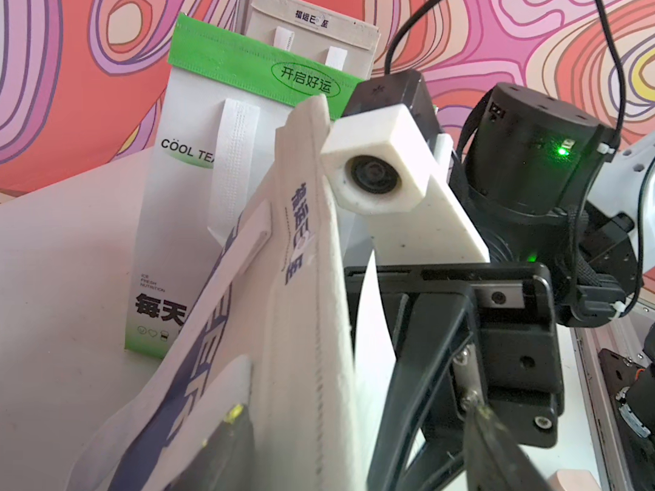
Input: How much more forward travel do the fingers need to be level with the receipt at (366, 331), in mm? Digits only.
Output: 38
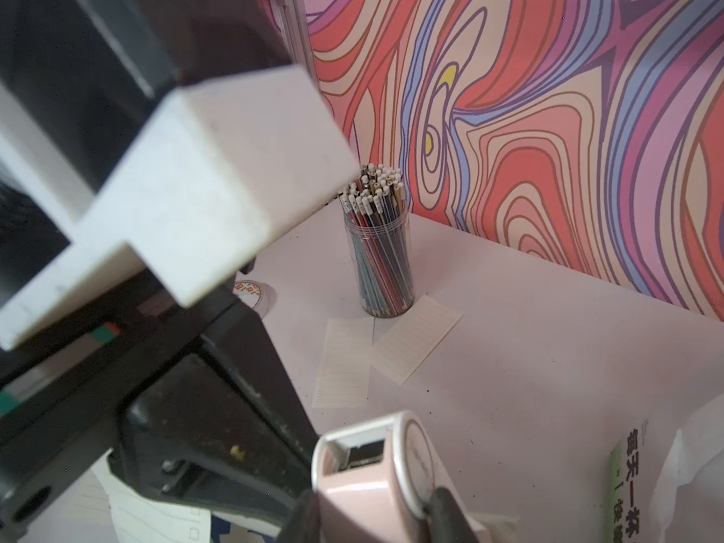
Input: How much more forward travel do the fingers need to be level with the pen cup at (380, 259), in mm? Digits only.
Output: 383
